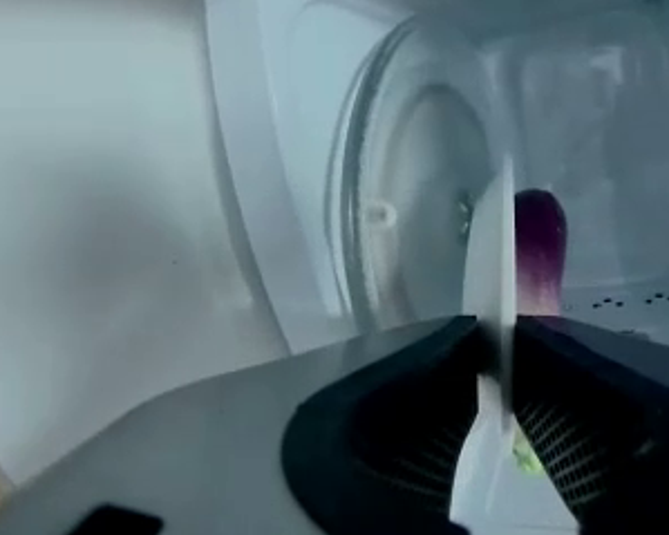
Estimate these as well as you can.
The depth at the spot at pixel (352, 34) is 11.3 cm.
The spot at pixel (283, 350) is more remote from the camera than the spot at pixel (491, 399) by 3.9 cm.
The camera is separated from the spot at pixel (600, 90) by 20.9 cm.
As for the spot at pixel (204, 242) and the spot at pixel (285, 117), the farther away is the spot at pixel (204, 242).
The spot at pixel (522, 166) sits 28.8 cm from the camera.
